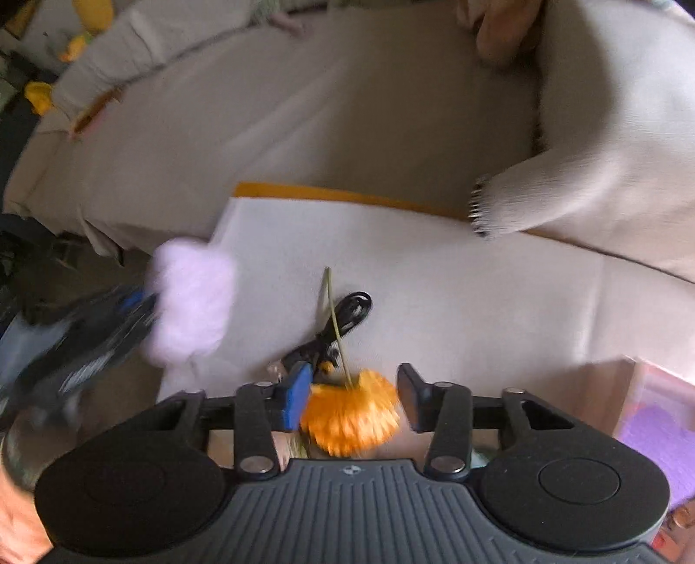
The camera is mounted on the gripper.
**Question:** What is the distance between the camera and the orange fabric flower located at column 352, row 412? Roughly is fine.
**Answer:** about 166 mm

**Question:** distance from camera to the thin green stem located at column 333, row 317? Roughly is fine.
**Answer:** about 232 mm

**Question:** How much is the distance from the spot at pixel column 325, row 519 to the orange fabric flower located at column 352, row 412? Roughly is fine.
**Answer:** about 125 mm

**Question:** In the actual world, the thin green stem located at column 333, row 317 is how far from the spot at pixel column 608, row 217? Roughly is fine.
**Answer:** about 195 mm

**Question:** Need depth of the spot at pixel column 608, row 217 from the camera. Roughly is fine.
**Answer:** about 139 mm

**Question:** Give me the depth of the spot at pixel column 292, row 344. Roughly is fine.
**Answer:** about 249 mm

